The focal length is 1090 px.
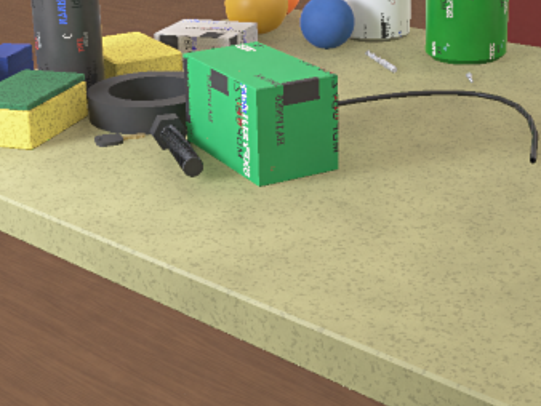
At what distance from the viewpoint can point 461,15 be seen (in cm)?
104.7

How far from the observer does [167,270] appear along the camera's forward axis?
668 millimetres

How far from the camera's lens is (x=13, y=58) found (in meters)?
1.02

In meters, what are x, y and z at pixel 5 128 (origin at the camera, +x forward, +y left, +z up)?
(0.871, 0.214, 0.060)

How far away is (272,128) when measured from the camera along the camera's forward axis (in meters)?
0.77

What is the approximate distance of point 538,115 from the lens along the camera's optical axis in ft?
3.01

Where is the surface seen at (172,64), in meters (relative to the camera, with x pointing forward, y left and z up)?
(1.033, 0.094, 0.132)

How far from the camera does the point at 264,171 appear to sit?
2.562 ft

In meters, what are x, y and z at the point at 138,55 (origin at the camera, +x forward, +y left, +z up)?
(1.026, 0.125, 0.140)

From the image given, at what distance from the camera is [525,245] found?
68.2cm

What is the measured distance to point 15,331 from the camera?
6.132ft

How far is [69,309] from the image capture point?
1.94 meters
